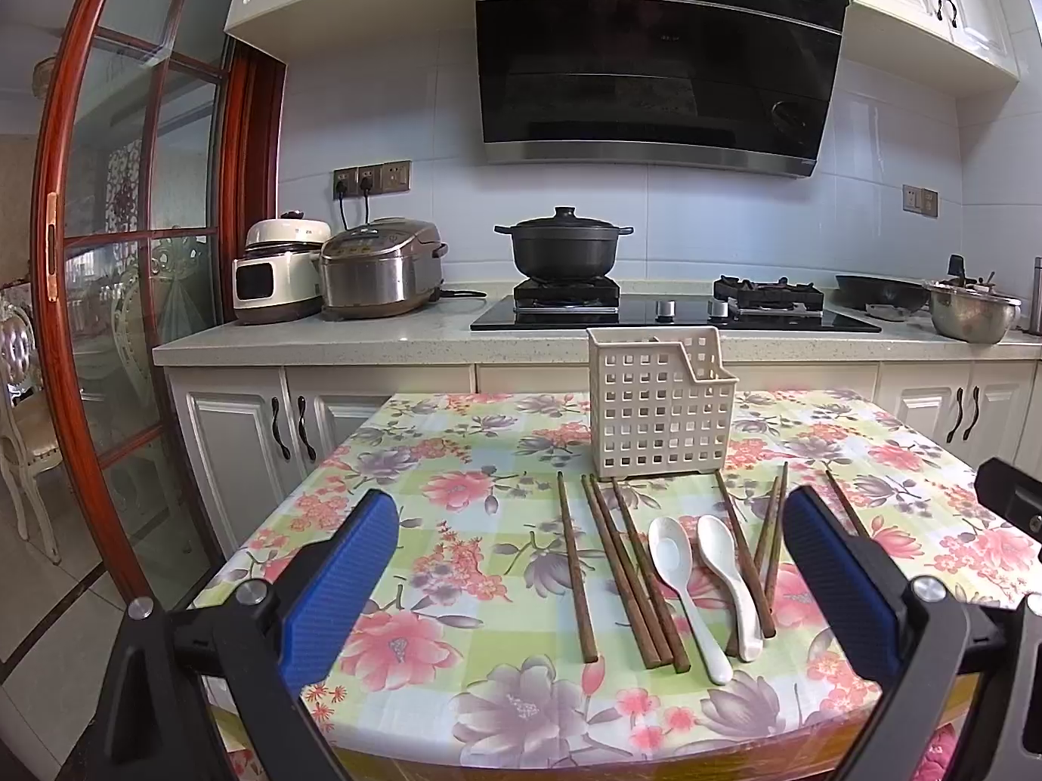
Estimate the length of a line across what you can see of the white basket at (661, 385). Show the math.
Physical span ≈ 14.8 cm
Opposite edges: (590, 404), (733, 400)
Apparent span = √((733 − 590)² + (404 − 400)²) = 143 px
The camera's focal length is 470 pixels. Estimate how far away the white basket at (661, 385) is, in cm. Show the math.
Depth = focal length × physical span ÷ apparent span = 470 × 14.8 ÷ 143 = 48.6 cm
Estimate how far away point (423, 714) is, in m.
0.20
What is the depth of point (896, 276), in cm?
131.2
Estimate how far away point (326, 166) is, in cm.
117.6
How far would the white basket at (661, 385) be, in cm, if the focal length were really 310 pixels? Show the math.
Depth = focal length × physical span ÷ apparent span = 310 × 14.8 ÷ 143 = 32.1 cm
